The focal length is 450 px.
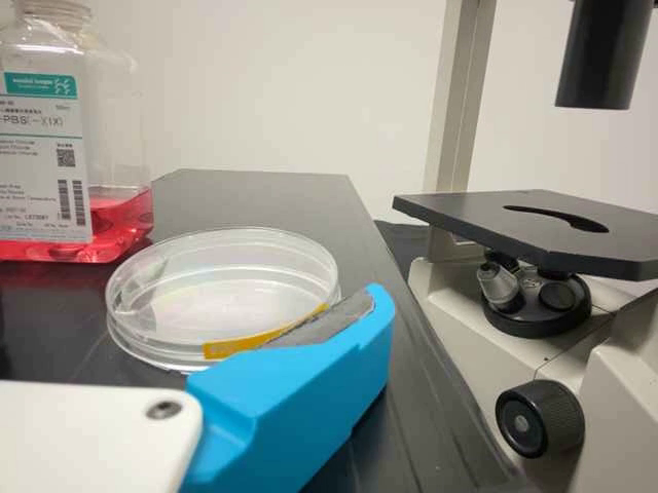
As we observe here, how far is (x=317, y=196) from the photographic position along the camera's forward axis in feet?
1.755

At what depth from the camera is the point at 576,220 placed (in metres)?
0.378

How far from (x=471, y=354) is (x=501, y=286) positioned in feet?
0.244

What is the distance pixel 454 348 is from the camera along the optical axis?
405 mm

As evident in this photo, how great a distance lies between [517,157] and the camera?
905 millimetres

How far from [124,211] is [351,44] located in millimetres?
715

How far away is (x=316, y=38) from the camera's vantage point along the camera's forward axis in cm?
87.8

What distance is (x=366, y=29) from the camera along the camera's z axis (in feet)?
2.857

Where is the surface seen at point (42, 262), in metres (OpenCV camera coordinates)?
(-0.180, 0.011, 0.284)

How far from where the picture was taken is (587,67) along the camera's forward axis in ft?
1.058

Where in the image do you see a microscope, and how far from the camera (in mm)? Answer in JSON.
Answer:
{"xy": [536, 309], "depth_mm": 355}

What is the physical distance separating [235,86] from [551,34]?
60.8 centimetres

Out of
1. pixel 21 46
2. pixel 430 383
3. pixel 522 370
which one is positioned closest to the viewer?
pixel 430 383

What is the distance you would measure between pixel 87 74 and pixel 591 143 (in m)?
0.905

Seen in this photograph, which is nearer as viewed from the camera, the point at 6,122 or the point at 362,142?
the point at 6,122

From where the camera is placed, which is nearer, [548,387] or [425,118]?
[548,387]

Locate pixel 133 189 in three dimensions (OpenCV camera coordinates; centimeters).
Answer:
(-13.2, -3.8, 30.3)

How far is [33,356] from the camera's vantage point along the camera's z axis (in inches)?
7.10

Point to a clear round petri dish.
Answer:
[220,292]
